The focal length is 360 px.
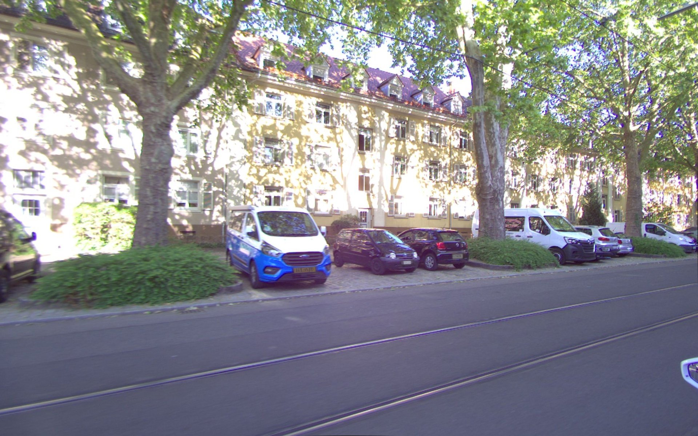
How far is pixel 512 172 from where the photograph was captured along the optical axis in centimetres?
3516

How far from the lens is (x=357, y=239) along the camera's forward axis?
12926 millimetres

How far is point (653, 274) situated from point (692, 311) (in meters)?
5.94

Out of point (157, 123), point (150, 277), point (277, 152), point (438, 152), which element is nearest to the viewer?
point (150, 277)

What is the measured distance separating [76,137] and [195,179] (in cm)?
562

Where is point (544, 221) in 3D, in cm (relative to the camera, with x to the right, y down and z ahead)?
(840, 5, 1558)

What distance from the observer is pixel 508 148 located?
34256mm

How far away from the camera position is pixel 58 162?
17.1 meters

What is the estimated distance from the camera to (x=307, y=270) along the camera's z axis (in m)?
8.57

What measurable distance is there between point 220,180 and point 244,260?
42.1ft

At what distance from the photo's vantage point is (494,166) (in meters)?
14.8

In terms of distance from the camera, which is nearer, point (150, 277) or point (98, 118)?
point (150, 277)

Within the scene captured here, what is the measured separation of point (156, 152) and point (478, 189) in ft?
38.5

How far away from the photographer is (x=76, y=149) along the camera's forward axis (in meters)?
17.4

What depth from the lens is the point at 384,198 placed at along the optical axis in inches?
1067

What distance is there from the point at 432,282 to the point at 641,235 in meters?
18.3

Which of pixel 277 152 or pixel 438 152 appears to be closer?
pixel 277 152

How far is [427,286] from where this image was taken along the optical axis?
30.7 ft

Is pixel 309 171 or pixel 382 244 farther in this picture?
pixel 309 171

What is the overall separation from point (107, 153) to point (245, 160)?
7.01m

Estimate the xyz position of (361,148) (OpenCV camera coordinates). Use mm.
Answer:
(695, -5007, 25985)

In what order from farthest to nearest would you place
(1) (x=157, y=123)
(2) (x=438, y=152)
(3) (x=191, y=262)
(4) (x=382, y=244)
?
(2) (x=438, y=152)
(4) (x=382, y=244)
(1) (x=157, y=123)
(3) (x=191, y=262)

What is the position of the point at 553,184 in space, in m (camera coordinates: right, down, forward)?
(21.85, -3.83, 38.83)
